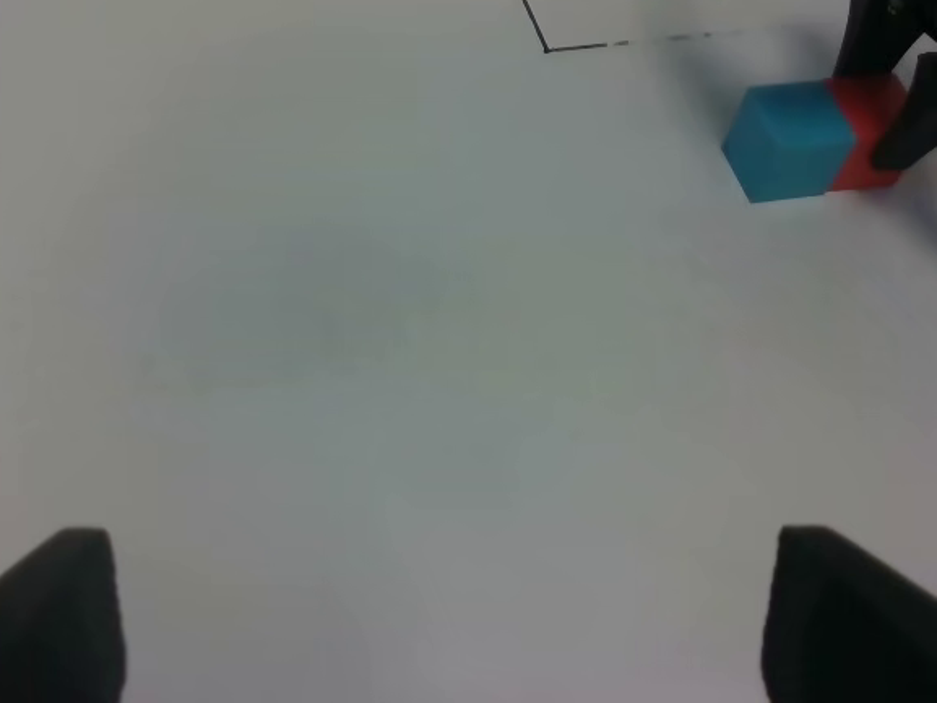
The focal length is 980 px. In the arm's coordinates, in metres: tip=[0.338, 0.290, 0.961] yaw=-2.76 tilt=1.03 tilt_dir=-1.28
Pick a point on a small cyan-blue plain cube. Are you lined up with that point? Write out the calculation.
Small cyan-blue plain cube: at (791, 142)
Spot straight below the gripper: below the image
Offset right in the image ≈ 0.189 m
Offset up in the image ≈ 0.273 m
Image right, in the arm's axes = (cos(yaw), sin(yaw)) = (cos(-2.76), sin(-2.76)) = (-0.928, -0.372)
Image up, in the arm's axes = (-sin(yaw), cos(yaw)) = (0.372, -0.928)
Move = offset right · image right + offset up · image up = 0.189 · (-0.928, -0.372) + 0.273 · (0.372, -0.928) = (-0.074, -0.324) m
Target = tip + move = (0.338, 0.290) + (-0.074, -0.324) = (0.264, -0.034) m
Length of the move = √((-0.074)² + (-0.324)²) = 0.332 m
Lined up (within 0.02 m)? 0.332 ≥ 0.02, so no
